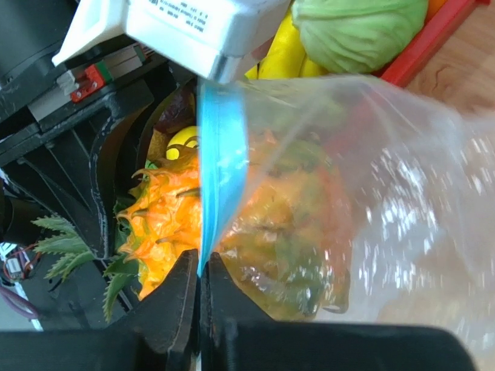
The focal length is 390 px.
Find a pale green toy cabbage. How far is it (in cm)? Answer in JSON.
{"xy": [357, 32], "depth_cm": 28.8}
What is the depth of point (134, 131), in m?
0.19
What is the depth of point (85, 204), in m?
0.21
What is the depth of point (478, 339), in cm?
30.3
